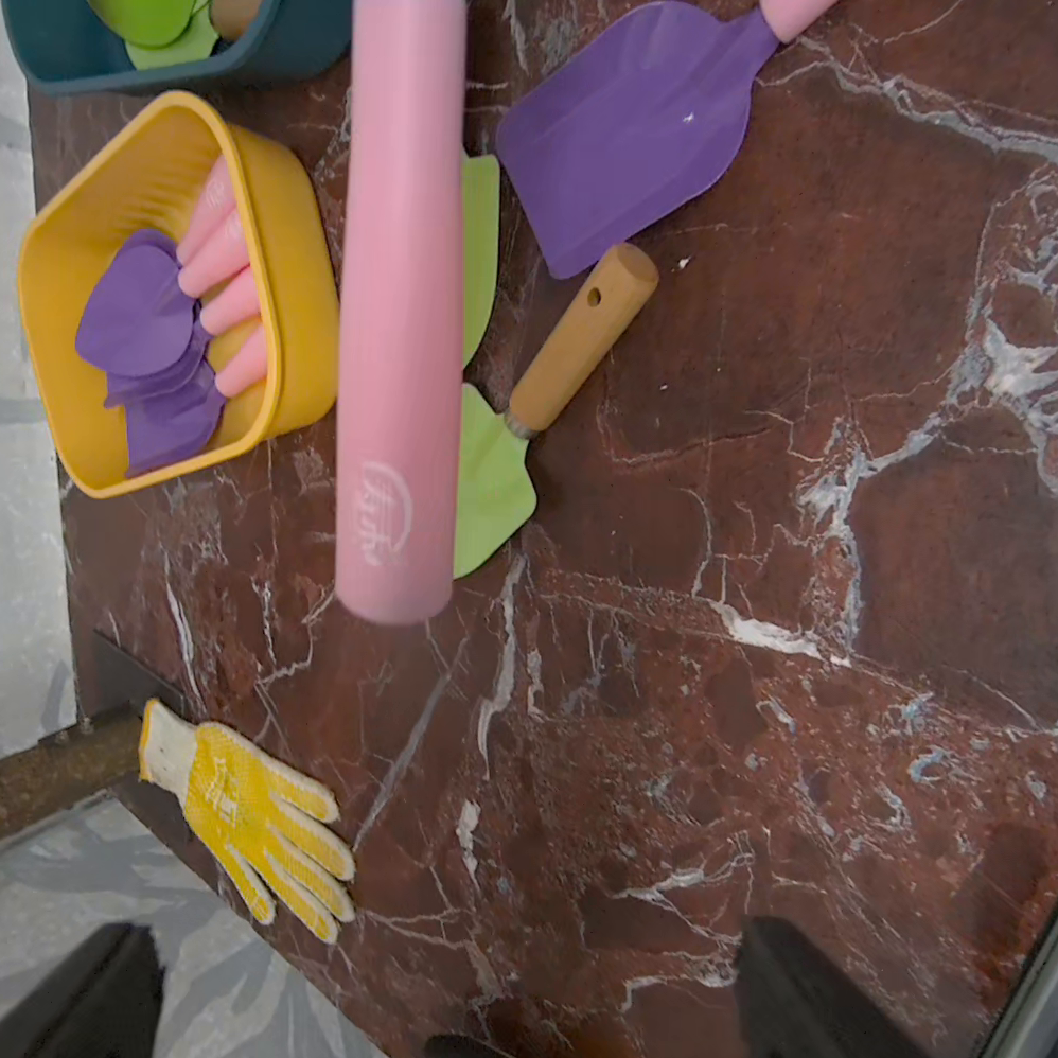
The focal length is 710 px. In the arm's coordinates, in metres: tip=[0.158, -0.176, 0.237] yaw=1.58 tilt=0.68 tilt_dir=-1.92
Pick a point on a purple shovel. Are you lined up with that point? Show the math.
Purple shovel: pixel (624, 136)
Where the gripper would land if lowered straight down: (804, 564)
Gap right in the picture: about -0.075 m
Gap up in the picture: about 0.149 m
Picture right, in the arm's axes = (cos(yaw), sin(yaw)) = (cos(1.58), sin(1.58)) = (-0.009, 1.000)
Picture up, in the arm's axes = (-sin(yaw), cos(yaw)) = (-1.000, -0.009)
Move = gap right * picture right + gap up * picture up = -0.075 * (-0.009, 1.000) + 0.149 * (-1.000, -0.009) = (-0.148, -0.076) m
New position = tip + move = (0.158, -0.176) + (-0.148, -0.076) = (0.010, -0.252) m
Distance to move = sqrt((-0.148)^2 + (-0.076)^2) = 0.166 m
Lined up (within 0.02 m)? 0.166 >= 0.02, so no
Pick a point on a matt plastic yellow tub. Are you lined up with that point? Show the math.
Matt plastic yellow tub: pixel (137, 183)
Where the gripper would land if lowered straight down: (804, 564)
Gap right in the picture: about -0.357 m
Gap up in the picture: about 0.165 m
Picture right, in the arm's axes = (cos(yaw), sin(yaw)) = (cos(1.58), sin(1.58)) = (-0.009, 1.000)
Picture up, in the arm's axes = (-sin(yaw), cos(yaw)) = (-1.000, -0.009)
Move = gap right * picture right + gap up * picture up = -0.357 * (-0.009, 1.000) + 0.165 * (-1.000, -0.009) = (-0.162, -0.358) m
New position = tip + move = (0.158, -0.176) + (-0.162, -0.358) = (-0.004, -0.534) m
Distance to move = sqrt((-0.162)^2 + (-0.358)^2) = 0.393 m
Lined up (within 0.02 m)? 0.393 >= 0.02, so no
